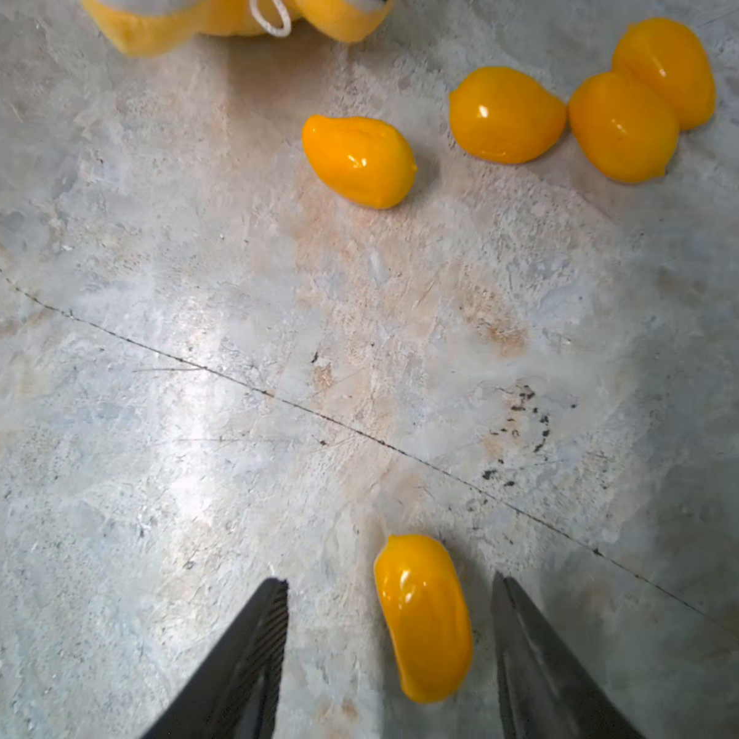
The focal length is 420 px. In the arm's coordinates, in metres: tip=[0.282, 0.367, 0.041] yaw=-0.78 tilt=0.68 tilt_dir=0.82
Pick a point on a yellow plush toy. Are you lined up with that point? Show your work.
Yellow plush toy: at (145, 26)
Going straight down, the gripper lands at: (382, 578)
Offset right in the picture ≈ -0.064 m
Offset up in the picture ≈ 0.135 m
Picture right, in the arm's axes = (cos(yaw), sin(yaw)) = (cos(-0.78), sin(-0.78)) = (0.711, -0.703)
Picture up, in the arm's axes = (-sin(yaw), cos(yaw)) = (0.703, 0.711)
Move = offset right × picture right + offset up × picture up = -0.064 × (0.711, -0.703) + 0.135 × (0.703, 0.711) = (0.049, 0.141) m
Goal = tip + move = (0.282, 0.367) + (0.049, 0.141) = (0.331, 0.508) m
Length of the move = √(0.049² + 0.141²) = 0.149 m
Lined up (within 0.02 m)? 0.149 ≥ 0.02, so no
